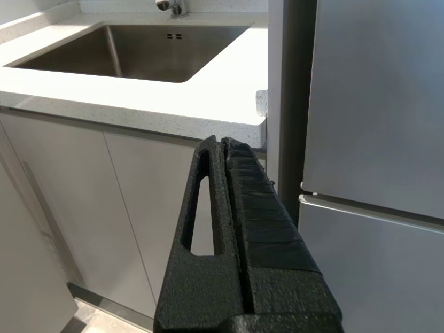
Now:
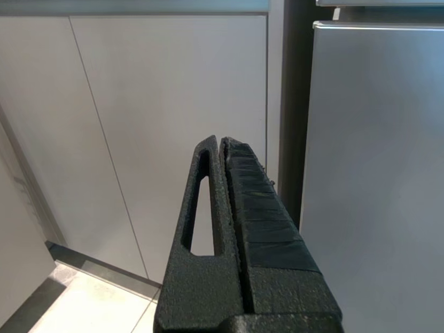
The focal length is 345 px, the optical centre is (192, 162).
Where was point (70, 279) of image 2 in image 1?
[89, 316]
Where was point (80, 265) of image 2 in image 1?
[98, 303]
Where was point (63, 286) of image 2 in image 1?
[83, 324]
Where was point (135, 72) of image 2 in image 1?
[157, 177]
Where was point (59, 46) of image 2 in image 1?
[93, 149]
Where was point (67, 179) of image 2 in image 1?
[91, 240]
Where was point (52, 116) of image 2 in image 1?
[82, 194]
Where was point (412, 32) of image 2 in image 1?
[366, 219]
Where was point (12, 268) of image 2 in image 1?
[42, 314]
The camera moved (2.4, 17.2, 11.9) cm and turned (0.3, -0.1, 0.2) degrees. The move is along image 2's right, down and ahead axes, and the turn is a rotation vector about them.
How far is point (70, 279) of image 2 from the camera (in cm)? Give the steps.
Match in image 1: (89, 316)
Lens distortion: small
Corrected for the turn = (89, 316) rotated by (-0.3, 0.1, -0.2) degrees = (90, 318)
Shift in y = 318 - 279 = 39 px
Pixels from centre = 318 - 162 = 156 px
Depth = (focal length * move down - pixels from centre * move ahead) / shift = (345 * 17.2 - 156 * 11.9) / 39 = (5934 - 1856.4) / 39 = 4077.6 / 39 = 104.6 cm
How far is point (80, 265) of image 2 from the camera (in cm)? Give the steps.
Match in image 1: (98, 303)
Lens distortion: small
Corrected for the turn = (98, 303) rotated by (-0.3, 0.1, -0.2) degrees = (99, 305)
Shift in y = 305 - 265 = 40 px
Pixels from centre = 305 - 162 = 143 px
Depth = (focal length * move down - pixels from centre * move ahead) / shift = (345 * 17.2 - 143 * 11.9) / 40 = (5934 - 1701.7) / 40 = 4232.3 / 40 = 105.8 cm
